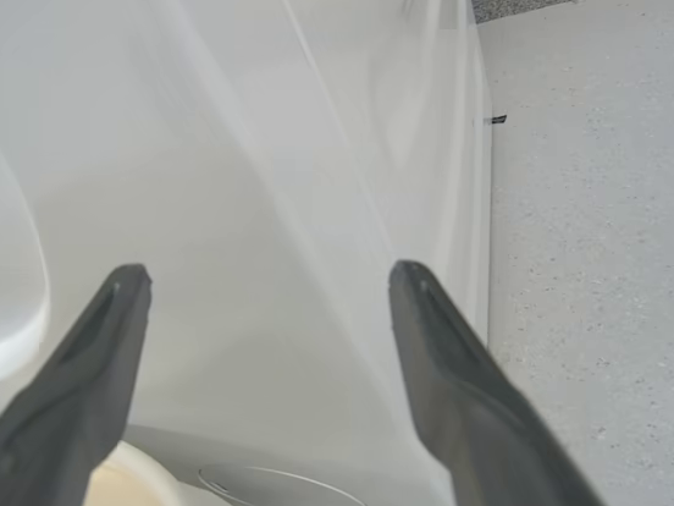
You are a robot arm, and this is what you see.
<question>The surface at (225, 256) is how far from the camera?</question>
<answer>Approximately 191 mm.</answer>
<question>The surface at (257, 131) is how far from the camera?</question>
<answer>Approximately 154 mm.</answer>
<question>The surface at (40, 15) is how far from the camera?</question>
<answer>Approximately 126 mm.</answer>
<question>The surface at (572, 115) is how far from the camera?</question>
<answer>Approximately 651 mm.</answer>
<question>The surface at (181, 407) is how far from the camera?</question>
<answer>Approximately 301 mm.</answer>
<question>The surface at (59, 298) is how far from the camera?</question>
<answer>Approximately 231 mm.</answer>
<question>distance camera the surface at (172, 353)</question>
<answer>Approximately 254 mm.</answer>
<question>Not the pixel distance, the real one: how far is the surface at (40, 15) from the surface at (225, 256)?</question>
<answer>Approximately 91 mm.</answer>
